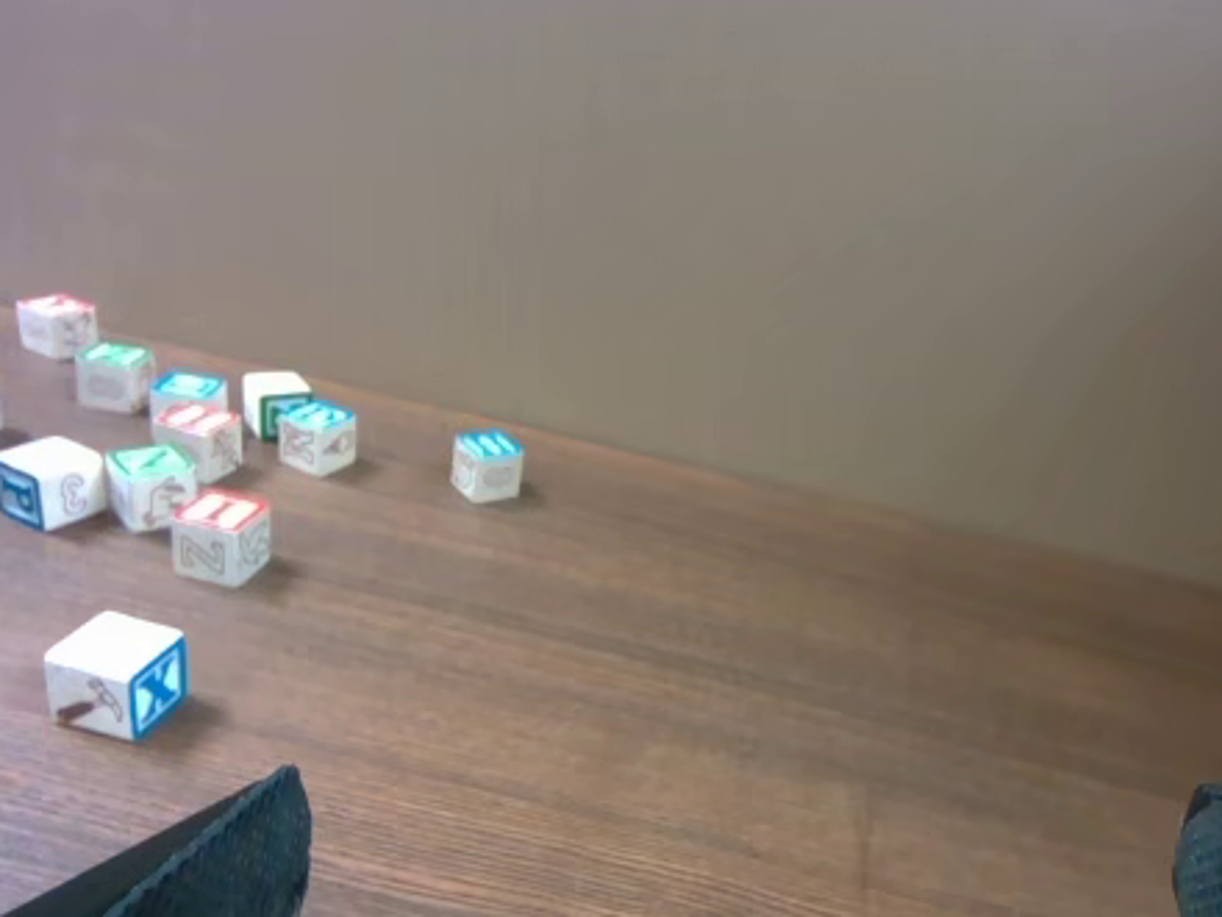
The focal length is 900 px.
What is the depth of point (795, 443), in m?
0.637
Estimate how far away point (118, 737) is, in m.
0.311
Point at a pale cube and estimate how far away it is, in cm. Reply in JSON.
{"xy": [115, 668], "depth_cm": 30.3}
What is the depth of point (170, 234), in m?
0.597
